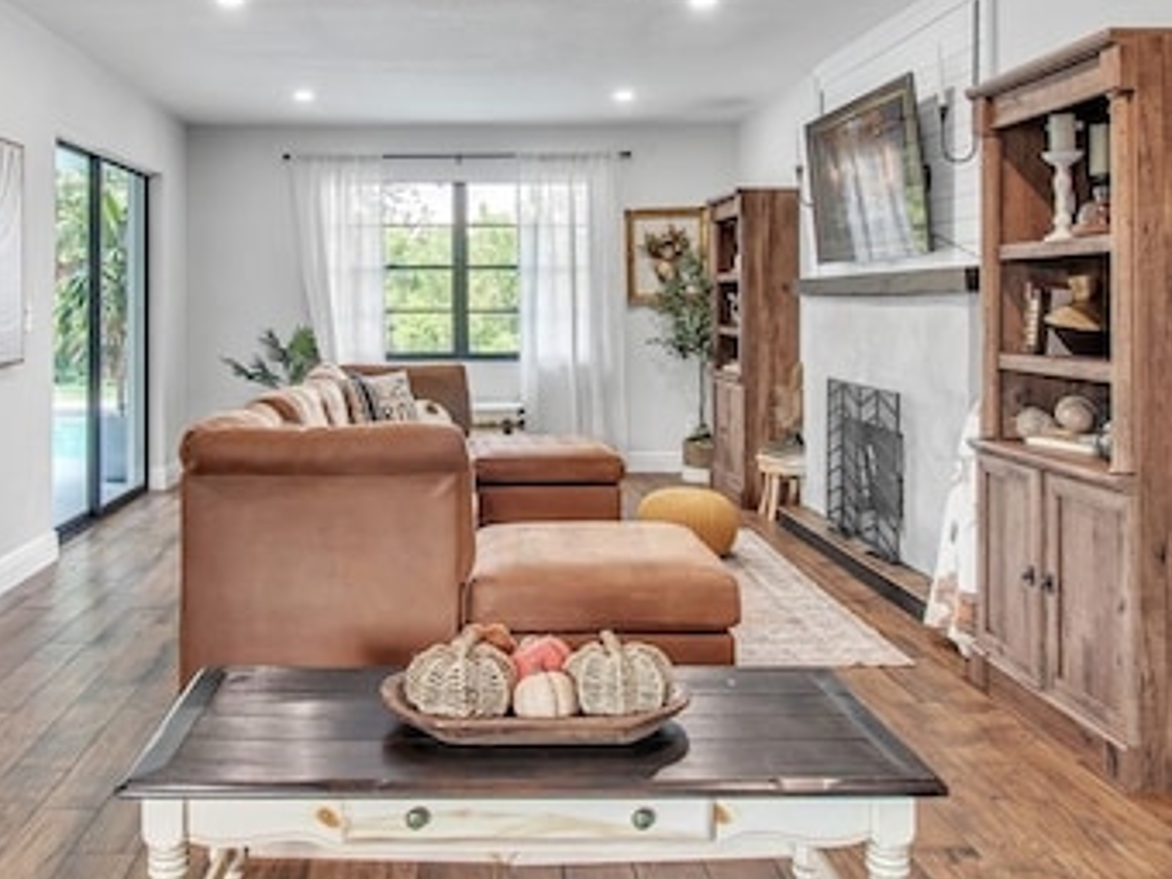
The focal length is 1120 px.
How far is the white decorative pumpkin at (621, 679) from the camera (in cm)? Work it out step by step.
Endpoints: (566, 671), (673, 671)
Physical span ≈ 19.1 cm
Apparent span = 673 − 566 = 107 px
Distance from the camera = focal length × physical span / apparent span = 1120 × 19.1 / 107 = 199.9 cm
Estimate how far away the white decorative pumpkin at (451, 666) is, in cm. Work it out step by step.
Endpoints: (400, 676), (518, 676)
Physical span ≈ 21.3 cm
Apparent span = 518 − 400 = 118 px
Distance from the camera = focal length × physical span / apparent span = 1120 × 21.3 / 118 = 202.2 cm
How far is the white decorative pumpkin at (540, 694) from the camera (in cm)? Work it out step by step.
Endpoints: (512, 694), (576, 694)
Physical span ≈ 11.4 cm
Apparent span = 576 − 512 = 64 px
Distance from the camera = focal length × physical span / apparent span = 1120 × 11.4 / 64 = 199.5 cm
